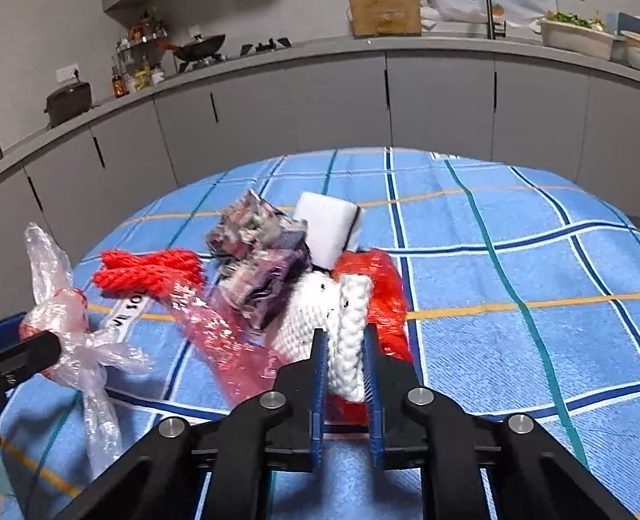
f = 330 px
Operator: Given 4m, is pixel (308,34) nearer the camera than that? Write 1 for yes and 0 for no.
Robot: 1
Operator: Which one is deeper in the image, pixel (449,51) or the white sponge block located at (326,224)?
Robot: pixel (449,51)
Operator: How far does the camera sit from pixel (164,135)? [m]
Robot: 1.61
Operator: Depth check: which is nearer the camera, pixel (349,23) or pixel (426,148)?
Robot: pixel (426,148)
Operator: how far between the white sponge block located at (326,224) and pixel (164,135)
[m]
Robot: 1.77
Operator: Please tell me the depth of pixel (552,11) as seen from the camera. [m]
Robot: 1.04
